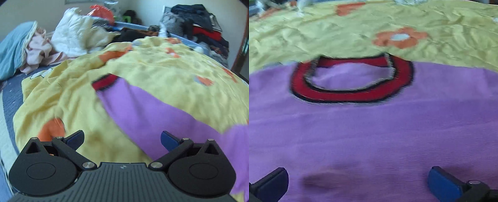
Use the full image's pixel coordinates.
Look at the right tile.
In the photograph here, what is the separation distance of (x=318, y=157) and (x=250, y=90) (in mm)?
191

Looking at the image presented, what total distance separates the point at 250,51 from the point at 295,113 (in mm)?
335

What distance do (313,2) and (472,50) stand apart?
676mm

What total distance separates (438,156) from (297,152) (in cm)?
12.2

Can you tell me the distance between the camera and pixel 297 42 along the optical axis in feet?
1.456

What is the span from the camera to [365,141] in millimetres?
185

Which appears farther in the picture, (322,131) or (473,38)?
(473,38)

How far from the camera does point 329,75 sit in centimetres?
28.7

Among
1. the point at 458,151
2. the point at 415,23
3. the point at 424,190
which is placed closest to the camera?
the point at 424,190

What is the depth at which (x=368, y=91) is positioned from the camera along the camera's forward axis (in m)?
0.245

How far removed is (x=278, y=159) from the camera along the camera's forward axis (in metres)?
0.176

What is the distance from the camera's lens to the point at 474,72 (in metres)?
0.245

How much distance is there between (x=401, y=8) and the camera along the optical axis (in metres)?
0.554

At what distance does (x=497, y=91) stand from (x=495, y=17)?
346 millimetres

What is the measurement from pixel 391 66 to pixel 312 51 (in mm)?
174

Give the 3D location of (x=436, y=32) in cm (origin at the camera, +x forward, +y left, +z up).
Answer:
(38.0, -11.7, 12.8)

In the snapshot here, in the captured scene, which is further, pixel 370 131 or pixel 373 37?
pixel 373 37

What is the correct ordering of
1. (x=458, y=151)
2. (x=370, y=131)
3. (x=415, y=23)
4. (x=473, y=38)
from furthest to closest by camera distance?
1. (x=415, y=23)
2. (x=473, y=38)
3. (x=370, y=131)
4. (x=458, y=151)

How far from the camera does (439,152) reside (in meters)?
0.164

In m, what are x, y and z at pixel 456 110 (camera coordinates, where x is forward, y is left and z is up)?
(0.200, -0.080, -0.008)

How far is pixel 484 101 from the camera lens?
20.2cm

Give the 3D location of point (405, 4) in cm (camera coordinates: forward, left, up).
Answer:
(58.4, -9.5, 28.1)

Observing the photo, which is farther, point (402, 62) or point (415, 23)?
point (415, 23)
